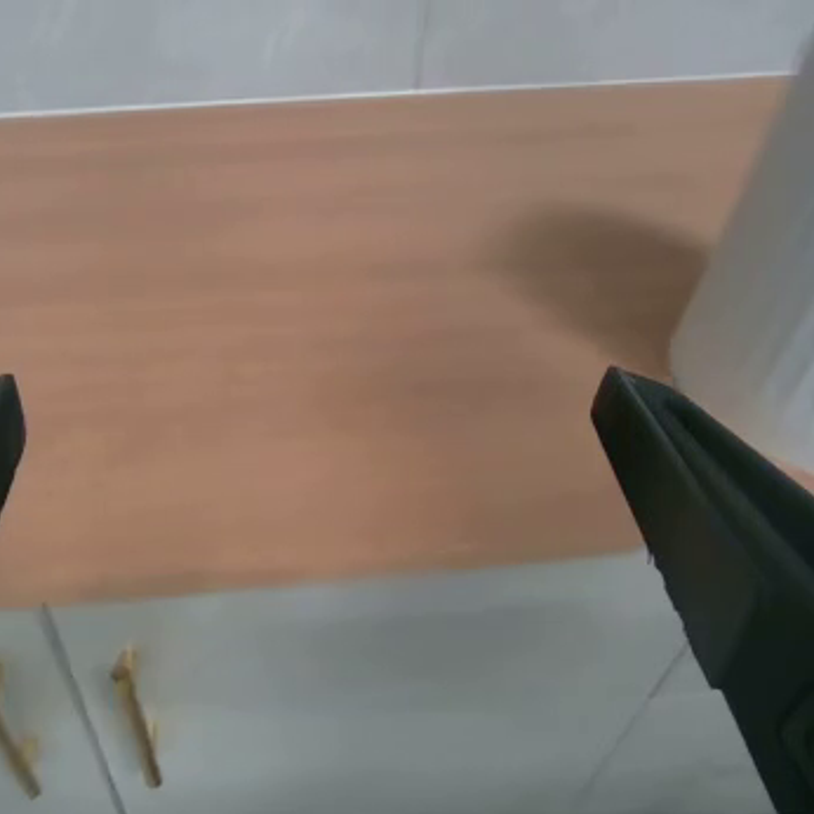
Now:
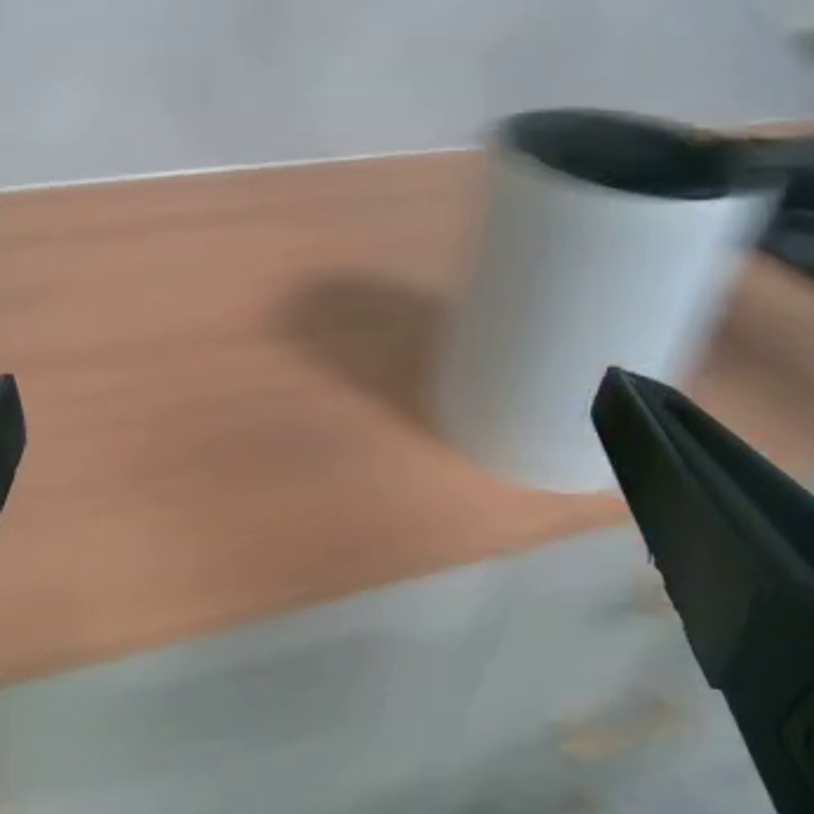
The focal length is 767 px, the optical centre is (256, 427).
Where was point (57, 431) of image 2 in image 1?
[247, 342]
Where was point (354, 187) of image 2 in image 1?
[599, 115]
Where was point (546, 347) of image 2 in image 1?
out of view
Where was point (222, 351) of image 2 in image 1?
[429, 279]
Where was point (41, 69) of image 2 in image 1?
out of view
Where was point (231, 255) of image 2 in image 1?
[450, 180]
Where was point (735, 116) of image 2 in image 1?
out of view
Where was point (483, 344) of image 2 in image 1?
[751, 289]
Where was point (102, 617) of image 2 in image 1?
[270, 534]
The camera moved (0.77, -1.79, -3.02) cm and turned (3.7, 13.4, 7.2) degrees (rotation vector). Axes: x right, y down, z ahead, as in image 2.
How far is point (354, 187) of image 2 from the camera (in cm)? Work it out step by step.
Match in image 1: (599, 115)
Lens distortion: small
Corrected for the turn = (599, 115) rotated by (-3.7, -13.4, -7.2) degrees = (362, 163)
Shift in y = 163 - 187 = -24 px
Pixels from centre = 163 - 427 = -264 px
Depth = (focal length × move down - pixels from centre × move ahead) / shift = (767 × (-1.79) - (-264) × (-3.02)) / (-24) = (-1372.93 - 797.28) / (-24) = -2170.21 / (-24) = 90.4 cm
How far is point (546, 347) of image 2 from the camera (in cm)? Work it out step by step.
Match in image 1: out of view, so can't triangulate
Estimated depth ≈ 44.0 cm
